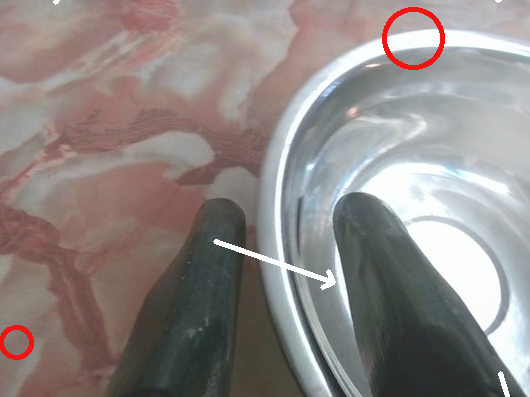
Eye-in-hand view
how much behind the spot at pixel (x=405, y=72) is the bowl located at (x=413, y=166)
Depth difference is 2.5 cm.
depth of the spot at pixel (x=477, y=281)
Around 13.4 cm.
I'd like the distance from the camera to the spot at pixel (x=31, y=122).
I'd estimate 13.9 cm.
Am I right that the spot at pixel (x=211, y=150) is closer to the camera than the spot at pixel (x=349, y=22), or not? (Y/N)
Y.
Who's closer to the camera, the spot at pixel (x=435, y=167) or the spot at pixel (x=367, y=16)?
The spot at pixel (x=435, y=167) sits closer.
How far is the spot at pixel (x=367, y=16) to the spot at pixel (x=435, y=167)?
Close to 11.9 cm.
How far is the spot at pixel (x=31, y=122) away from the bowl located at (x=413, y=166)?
~16.4 cm
